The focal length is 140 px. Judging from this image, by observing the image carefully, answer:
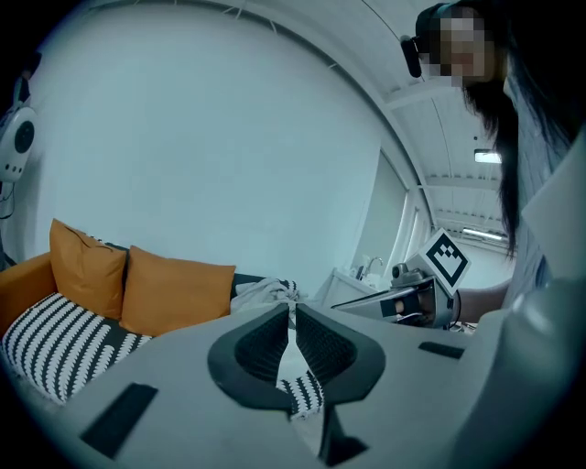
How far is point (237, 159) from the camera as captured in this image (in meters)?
0.69

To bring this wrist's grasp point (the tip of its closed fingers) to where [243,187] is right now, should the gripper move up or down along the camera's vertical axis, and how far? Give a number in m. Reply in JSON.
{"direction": "up", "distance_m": 0.335}

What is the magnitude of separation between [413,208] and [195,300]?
3295 mm

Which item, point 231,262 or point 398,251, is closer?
point 231,262

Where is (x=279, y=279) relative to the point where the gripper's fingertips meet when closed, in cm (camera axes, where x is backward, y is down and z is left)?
(-82.1, 24.6, 10.1)

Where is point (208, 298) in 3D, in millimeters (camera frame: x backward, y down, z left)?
(-543, 281, 387)

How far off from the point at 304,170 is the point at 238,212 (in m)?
0.53

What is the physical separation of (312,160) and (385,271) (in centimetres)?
234.0

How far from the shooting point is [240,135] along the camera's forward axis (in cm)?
67.0

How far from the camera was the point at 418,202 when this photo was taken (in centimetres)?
236.0

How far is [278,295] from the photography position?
30.62 inches

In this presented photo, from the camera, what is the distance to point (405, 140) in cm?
135.4

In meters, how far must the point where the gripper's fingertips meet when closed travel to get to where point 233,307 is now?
0.69

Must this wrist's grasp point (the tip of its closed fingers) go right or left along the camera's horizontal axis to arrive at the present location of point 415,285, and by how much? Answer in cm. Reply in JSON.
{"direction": "right", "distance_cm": 15.2}

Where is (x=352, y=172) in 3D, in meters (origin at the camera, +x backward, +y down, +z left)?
(-1.133, -0.581, -0.532)

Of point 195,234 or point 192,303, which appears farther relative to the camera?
point 195,234

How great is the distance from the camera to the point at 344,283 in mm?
1101

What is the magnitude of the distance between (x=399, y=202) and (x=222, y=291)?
2827mm

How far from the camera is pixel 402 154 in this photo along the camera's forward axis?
5.397 feet

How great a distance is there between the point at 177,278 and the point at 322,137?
127.7cm

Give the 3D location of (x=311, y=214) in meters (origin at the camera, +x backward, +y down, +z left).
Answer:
(-0.992, -0.159, -0.135)

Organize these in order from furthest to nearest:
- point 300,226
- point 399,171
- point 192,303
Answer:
1. point 399,171
2. point 300,226
3. point 192,303

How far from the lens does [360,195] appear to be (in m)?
1.23

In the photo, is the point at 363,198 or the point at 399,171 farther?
the point at 399,171

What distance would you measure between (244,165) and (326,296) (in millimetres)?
1231

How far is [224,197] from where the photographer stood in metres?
0.70

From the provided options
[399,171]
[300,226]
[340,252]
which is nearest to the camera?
[300,226]
